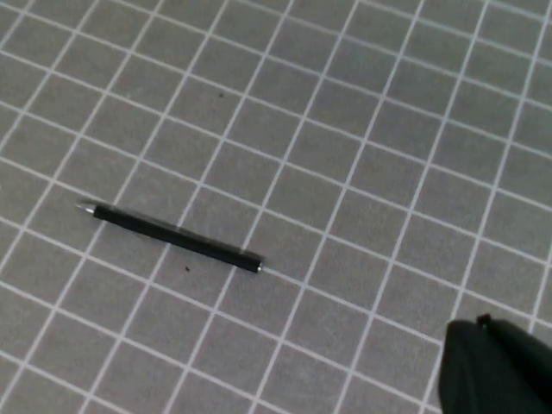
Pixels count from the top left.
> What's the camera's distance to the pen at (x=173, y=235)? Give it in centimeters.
approx. 36.4 centimeters
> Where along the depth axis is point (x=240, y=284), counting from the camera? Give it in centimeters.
approx. 36.0 centimeters
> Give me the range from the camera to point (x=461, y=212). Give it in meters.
approx. 0.393 meters
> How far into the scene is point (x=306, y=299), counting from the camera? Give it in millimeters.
approx. 359 millimeters
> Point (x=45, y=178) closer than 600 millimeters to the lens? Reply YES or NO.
YES
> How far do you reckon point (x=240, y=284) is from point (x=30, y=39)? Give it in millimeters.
approx. 272 millimeters
